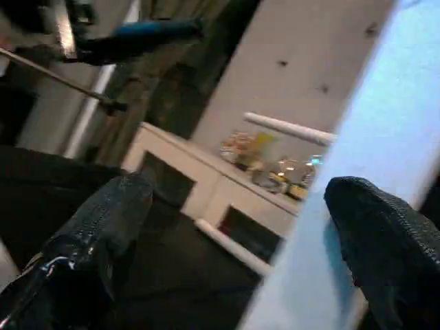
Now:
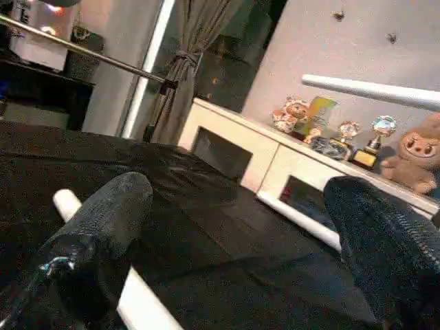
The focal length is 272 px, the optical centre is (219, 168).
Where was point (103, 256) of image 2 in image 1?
on the gripper
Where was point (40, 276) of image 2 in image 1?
on the gripper
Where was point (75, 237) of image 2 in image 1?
on the gripper
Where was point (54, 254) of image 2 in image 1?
on the gripper
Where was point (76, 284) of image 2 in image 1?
on the gripper
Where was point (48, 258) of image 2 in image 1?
on the gripper
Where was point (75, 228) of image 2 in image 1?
on the gripper
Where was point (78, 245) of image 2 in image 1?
on the gripper
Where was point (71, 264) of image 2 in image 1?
on the gripper
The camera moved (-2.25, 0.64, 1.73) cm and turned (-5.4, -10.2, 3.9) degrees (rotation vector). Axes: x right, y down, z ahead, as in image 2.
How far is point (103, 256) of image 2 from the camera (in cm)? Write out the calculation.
Match in image 1: it moves with the camera, so can't triangulate
Estimated depth ≈ 6.0 cm
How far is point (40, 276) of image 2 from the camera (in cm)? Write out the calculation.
Match in image 1: it moves with the camera, so can't triangulate
Estimated depth ≈ 5.2 cm
